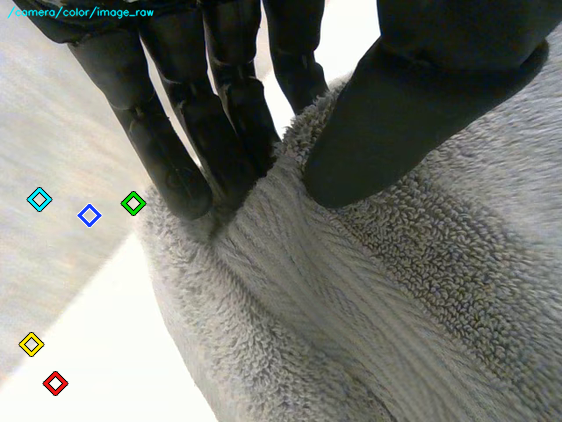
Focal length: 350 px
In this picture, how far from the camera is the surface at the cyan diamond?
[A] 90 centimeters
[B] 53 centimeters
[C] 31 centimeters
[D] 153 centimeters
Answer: B
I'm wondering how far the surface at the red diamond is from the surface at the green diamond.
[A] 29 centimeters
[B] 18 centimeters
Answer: A
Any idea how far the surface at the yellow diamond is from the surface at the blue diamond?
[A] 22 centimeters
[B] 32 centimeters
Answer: A
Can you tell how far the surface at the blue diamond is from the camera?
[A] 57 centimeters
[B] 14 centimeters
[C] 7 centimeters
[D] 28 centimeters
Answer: A
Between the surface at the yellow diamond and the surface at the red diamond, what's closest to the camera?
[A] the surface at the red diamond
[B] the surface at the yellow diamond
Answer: A
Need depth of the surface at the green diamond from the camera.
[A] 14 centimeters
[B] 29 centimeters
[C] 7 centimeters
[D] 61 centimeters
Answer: D
